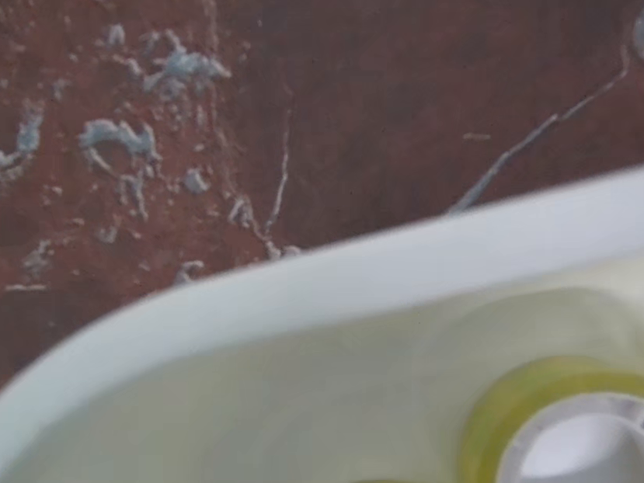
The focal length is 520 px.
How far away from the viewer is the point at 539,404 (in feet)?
0.292

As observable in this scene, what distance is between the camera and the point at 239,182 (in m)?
0.111

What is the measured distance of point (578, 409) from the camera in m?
0.086

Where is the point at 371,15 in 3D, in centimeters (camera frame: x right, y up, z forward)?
(0.9, 4.0, 10.9)

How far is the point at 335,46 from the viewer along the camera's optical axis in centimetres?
11.0

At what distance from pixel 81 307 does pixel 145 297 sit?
0.015 m

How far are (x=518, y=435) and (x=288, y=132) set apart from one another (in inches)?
2.75

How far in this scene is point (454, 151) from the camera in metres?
0.107

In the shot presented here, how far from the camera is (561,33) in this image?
10.6 cm

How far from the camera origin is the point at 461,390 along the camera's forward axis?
0.330 ft

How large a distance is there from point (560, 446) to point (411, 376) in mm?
32

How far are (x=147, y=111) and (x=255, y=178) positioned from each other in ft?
0.086

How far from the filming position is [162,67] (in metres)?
0.113

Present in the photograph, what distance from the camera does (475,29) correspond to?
0.352ft

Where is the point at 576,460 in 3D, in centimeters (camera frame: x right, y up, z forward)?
(5.0, -4.1, 9.9)

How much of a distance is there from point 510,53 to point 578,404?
63mm

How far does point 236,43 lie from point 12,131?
5.2 centimetres

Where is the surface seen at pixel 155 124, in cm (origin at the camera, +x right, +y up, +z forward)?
(-3.5, 2.2, 11.3)
